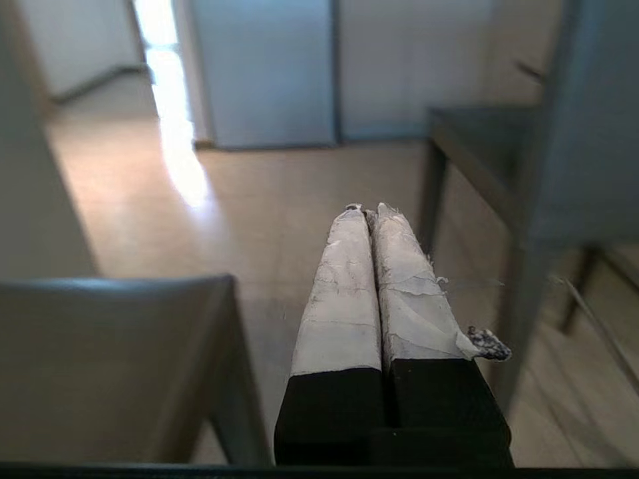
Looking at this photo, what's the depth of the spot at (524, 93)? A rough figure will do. 1.73 m
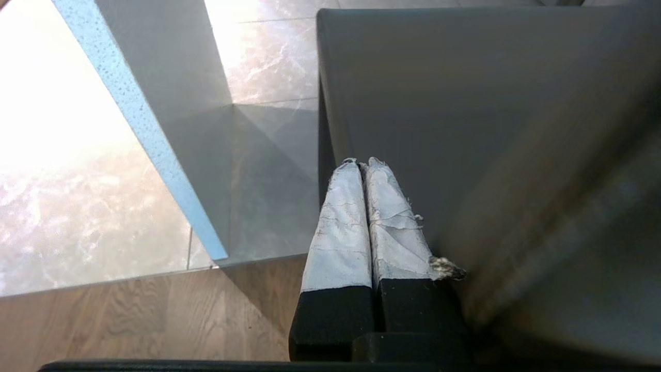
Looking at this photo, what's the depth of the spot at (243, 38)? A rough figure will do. 1.50 m
